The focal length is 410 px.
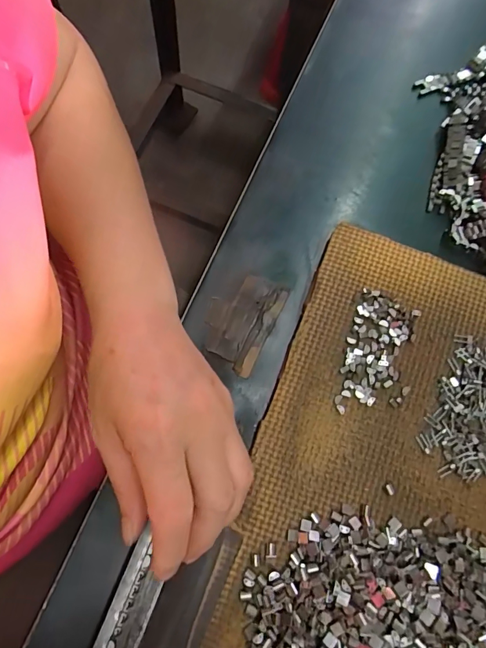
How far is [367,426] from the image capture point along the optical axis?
0.264 meters

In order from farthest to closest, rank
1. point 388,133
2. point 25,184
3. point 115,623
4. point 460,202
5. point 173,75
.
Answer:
point 173,75 → point 388,133 → point 460,202 → point 115,623 → point 25,184

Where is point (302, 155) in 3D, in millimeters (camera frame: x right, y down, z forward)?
(47, -133, 321)

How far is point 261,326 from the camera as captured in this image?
282 millimetres

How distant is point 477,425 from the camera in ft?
0.872

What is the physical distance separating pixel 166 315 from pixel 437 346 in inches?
7.24

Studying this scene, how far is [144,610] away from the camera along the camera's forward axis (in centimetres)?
21.4

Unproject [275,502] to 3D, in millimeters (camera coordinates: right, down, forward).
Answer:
(20, 109, 250)

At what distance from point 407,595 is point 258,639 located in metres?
0.087

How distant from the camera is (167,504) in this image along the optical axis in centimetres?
18.9

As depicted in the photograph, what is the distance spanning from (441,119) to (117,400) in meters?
0.329

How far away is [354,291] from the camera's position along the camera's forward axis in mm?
285

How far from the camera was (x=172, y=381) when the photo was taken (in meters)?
0.212

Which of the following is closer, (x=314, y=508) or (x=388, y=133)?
(x=314, y=508)

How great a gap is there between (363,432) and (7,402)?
0.667 ft

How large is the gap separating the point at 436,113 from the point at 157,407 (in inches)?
12.71

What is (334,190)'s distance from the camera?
32.3 cm

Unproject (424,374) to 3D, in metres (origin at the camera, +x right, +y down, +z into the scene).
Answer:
(0.122, 0.034, 0.274)

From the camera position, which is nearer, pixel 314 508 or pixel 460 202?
pixel 314 508

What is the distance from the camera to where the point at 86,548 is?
0.247 m

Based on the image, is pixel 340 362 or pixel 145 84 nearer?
pixel 340 362

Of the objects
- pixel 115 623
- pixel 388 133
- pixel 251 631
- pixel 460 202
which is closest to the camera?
pixel 115 623

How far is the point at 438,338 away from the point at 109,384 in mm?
217
